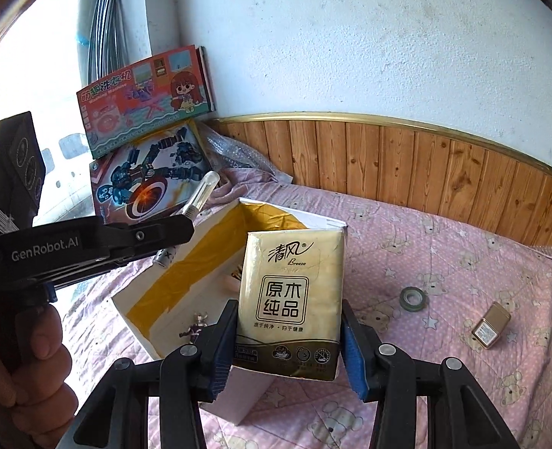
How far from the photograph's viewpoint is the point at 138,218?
0.646 metres

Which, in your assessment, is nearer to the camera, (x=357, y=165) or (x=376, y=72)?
(x=376, y=72)

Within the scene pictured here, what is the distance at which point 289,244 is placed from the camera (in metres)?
0.117

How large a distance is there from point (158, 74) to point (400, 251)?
92.3 cm

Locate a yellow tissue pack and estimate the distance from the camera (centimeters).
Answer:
[291, 291], 10.3 centimeters

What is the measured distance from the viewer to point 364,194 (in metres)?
0.631

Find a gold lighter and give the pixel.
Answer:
[491,324]

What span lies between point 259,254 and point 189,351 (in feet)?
0.197

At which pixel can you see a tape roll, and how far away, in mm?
(413, 298), 329 mm

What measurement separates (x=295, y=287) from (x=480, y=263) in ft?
1.628

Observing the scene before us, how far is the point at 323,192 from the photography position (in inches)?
26.40

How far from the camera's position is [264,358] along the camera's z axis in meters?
0.090

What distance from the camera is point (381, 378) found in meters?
0.060

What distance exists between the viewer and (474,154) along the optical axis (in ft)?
1.239

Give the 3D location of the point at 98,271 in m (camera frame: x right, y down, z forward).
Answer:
(-0.146, 0.034, 0.149)

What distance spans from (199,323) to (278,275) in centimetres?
30.2

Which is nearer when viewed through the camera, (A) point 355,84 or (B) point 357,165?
(A) point 355,84

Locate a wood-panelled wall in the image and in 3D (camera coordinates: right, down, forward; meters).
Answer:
[401,161], at (0.312, -0.164, 0.515)

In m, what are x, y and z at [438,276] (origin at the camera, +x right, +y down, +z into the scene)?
(0.305, 0.093, 0.356)

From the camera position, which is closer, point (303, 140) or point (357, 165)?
point (357, 165)

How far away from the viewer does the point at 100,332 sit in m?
0.348

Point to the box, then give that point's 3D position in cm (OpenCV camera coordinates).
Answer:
(196,275), at (-14.7, 9.1, 40.6)
